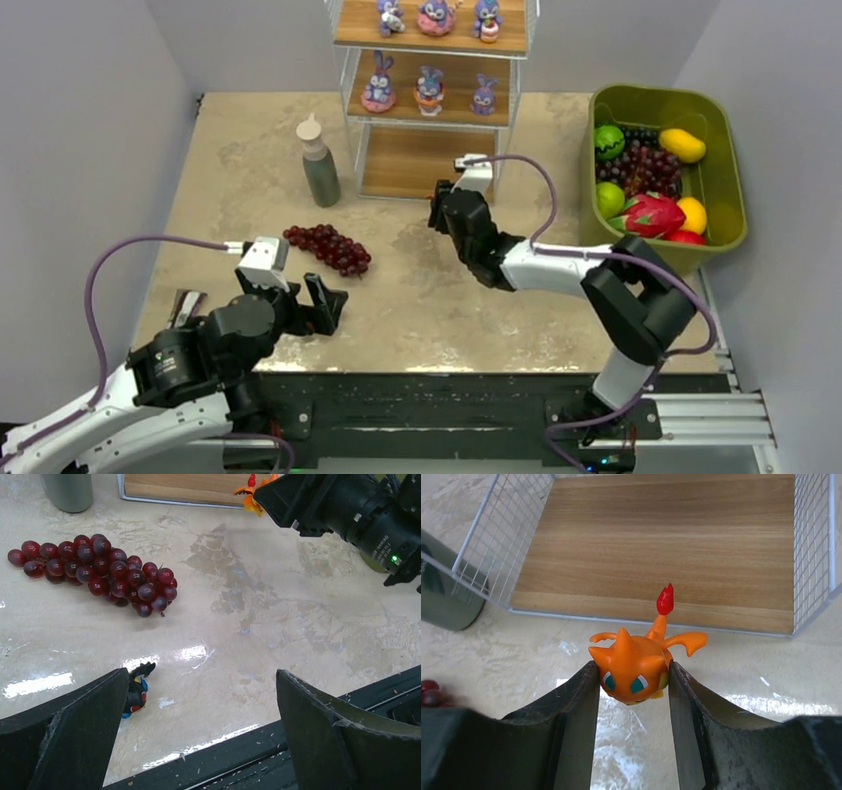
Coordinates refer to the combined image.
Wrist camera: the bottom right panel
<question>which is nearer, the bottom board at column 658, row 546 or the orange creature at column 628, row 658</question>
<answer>The orange creature.</answer>
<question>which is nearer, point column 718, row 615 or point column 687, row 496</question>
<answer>Point column 718, row 615.</answer>
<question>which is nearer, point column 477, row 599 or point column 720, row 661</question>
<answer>Point column 720, row 661.</answer>
